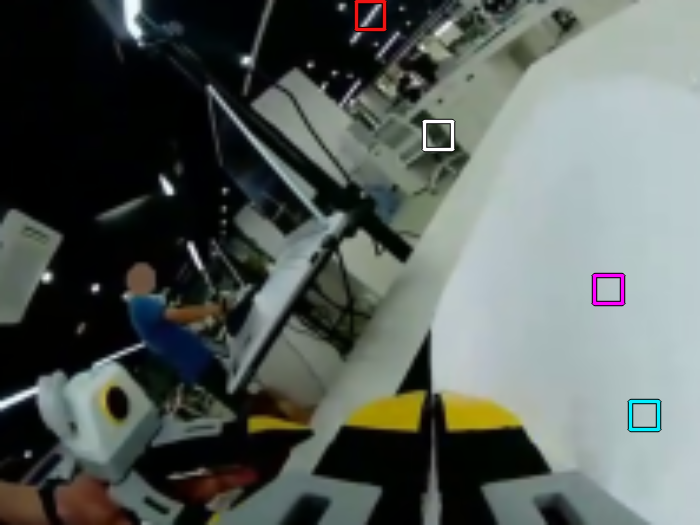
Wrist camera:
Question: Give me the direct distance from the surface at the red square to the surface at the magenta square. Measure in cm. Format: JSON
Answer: {"value_cm": 584.1}

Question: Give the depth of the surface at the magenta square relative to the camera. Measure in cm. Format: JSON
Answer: {"value_cm": 16.9}

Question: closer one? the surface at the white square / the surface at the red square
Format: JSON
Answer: {"value": "surface at the white square"}

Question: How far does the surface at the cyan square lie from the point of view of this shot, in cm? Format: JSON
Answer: {"value_cm": 10.2}

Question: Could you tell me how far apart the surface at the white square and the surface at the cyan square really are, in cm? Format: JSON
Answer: {"value_cm": 316.6}

